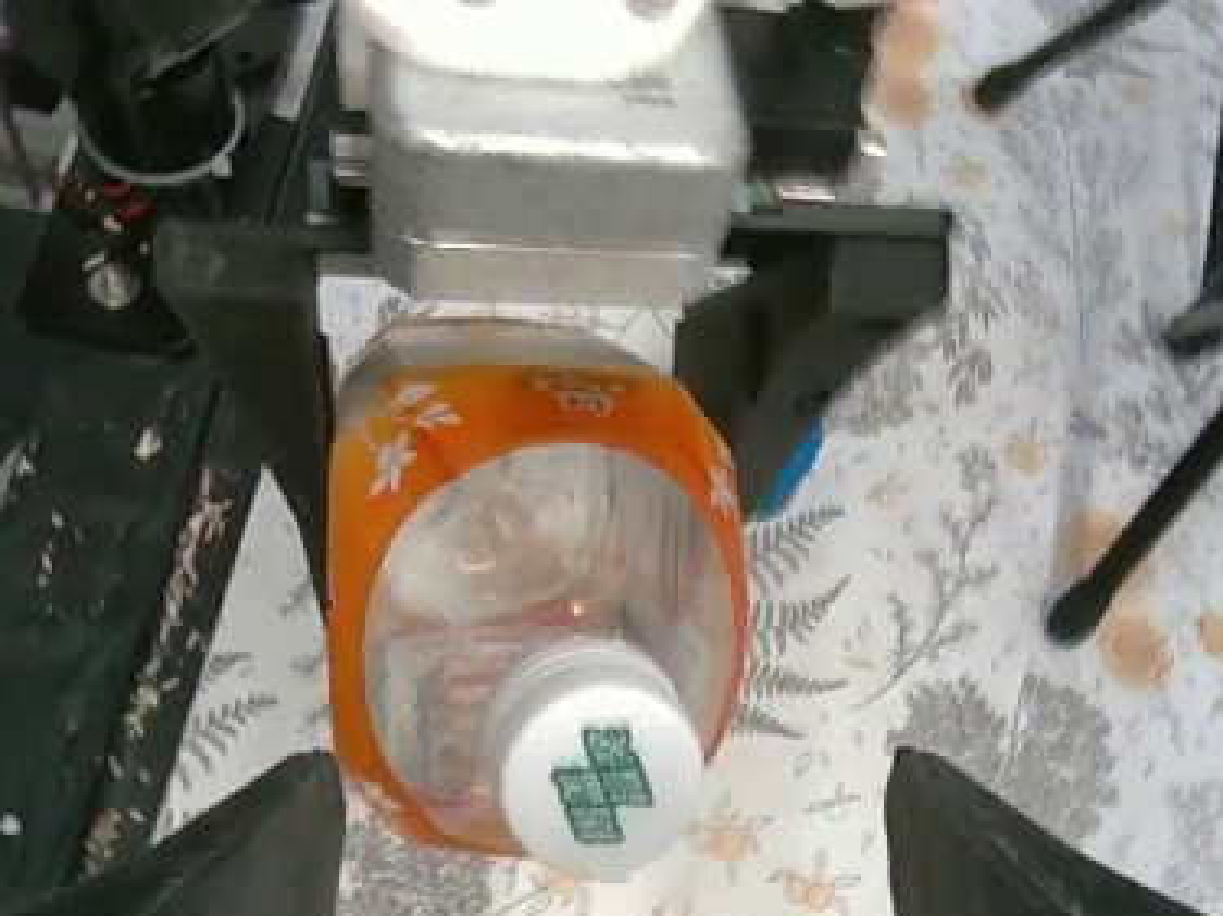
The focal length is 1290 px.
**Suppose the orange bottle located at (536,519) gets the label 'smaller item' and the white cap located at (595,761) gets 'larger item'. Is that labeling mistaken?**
Yes

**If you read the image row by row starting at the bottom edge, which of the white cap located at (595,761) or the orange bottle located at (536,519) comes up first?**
The white cap

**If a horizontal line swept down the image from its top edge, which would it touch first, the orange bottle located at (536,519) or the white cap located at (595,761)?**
The orange bottle

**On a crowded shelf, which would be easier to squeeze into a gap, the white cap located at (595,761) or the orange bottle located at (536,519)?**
The white cap

